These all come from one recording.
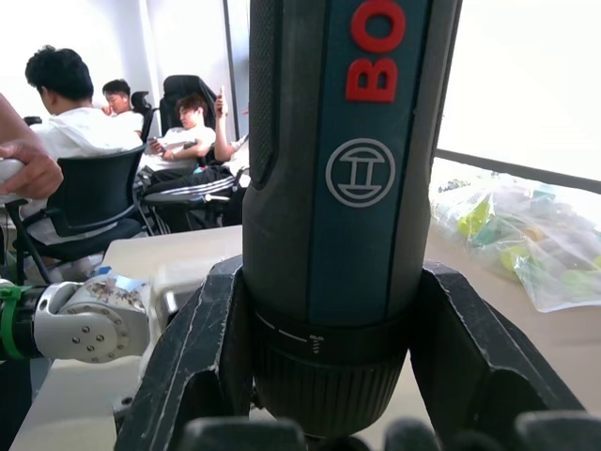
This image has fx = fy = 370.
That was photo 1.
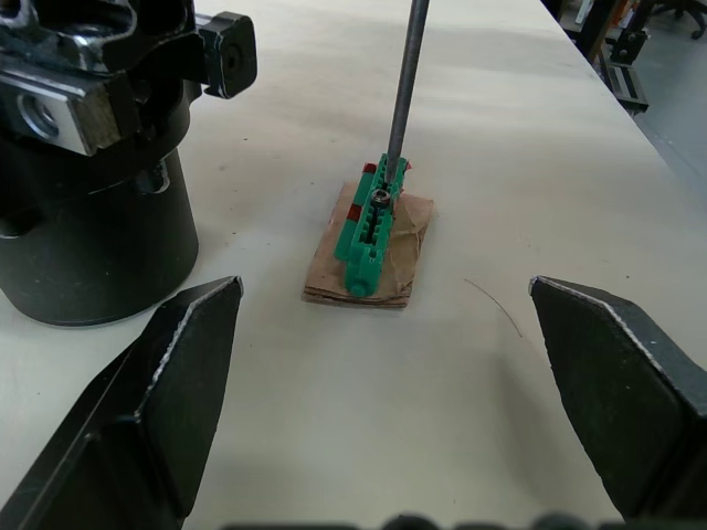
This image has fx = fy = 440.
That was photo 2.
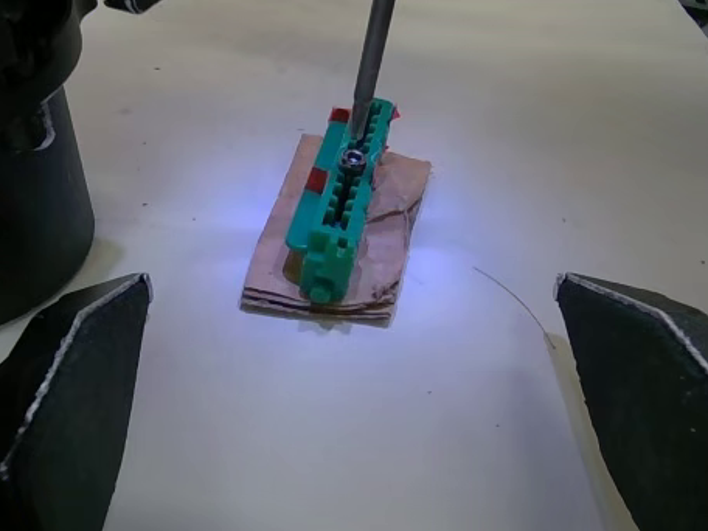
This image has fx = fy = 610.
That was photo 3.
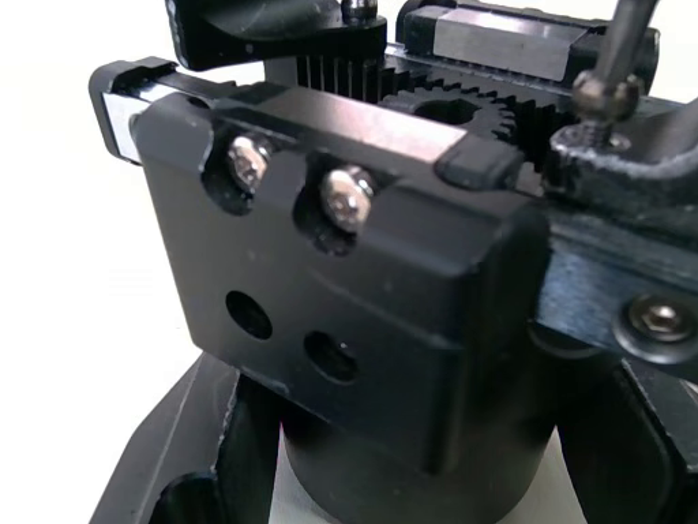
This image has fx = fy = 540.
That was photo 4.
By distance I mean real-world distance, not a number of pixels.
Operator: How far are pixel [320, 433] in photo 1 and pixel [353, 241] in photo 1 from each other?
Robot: Approximately 49 mm.
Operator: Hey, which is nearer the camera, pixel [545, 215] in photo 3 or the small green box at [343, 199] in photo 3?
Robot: The closer one is the small green box at [343, 199] in photo 3.
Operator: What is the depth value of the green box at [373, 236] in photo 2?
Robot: Close to 112 mm.
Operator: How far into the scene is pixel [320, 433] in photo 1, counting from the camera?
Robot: Pixel [320, 433] in photo 1 sits about 83 mm away.
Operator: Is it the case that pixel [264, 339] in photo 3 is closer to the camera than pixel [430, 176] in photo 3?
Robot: yes
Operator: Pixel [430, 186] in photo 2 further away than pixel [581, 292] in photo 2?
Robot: yes
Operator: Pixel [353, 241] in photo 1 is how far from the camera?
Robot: Estimated at 64 mm.
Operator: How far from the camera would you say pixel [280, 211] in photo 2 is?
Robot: It's about 138 mm away.
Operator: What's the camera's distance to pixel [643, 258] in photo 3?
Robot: It's about 129 mm away.
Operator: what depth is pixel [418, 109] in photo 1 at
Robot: It's about 59 mm away.
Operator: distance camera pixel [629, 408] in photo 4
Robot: Close to 62 mm.
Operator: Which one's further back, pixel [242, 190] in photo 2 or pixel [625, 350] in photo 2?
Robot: Pixel [242, 190] in photo 2, it's more distant.
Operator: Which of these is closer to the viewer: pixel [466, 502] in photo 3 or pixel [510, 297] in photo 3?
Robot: Pixel [466, 502] in photo 3 is closer.
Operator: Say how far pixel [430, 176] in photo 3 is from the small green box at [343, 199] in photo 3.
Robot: It comes to 33 mm.
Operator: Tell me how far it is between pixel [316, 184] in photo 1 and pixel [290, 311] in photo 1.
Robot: 25 mm or so.
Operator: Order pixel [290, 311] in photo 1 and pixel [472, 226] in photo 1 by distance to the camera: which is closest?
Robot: pixel [290, 311] in photo 1
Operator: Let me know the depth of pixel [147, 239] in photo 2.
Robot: Depth: 99 mm.
